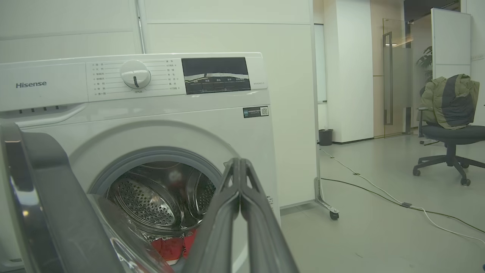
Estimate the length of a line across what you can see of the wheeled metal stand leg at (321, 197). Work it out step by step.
True span ≈ 22.4 cm
Edge pixels: (314, 185), (335, 219)
Apparent span = √((335 − 314)² + (219 − 185)²) = 40 px
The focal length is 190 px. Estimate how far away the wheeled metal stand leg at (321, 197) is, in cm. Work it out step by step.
Distance from the camera = focal length × true span / apparent span = 190 × 22.4 / 40 = 106.4 cm
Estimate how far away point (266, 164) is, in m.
0.442
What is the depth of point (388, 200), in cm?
115.8
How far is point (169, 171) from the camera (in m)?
0.689
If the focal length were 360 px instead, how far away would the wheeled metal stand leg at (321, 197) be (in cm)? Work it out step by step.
Distance from the camera = focal length × true span / apparent span = 360 × 22.4 / 40 = 201.6 cm
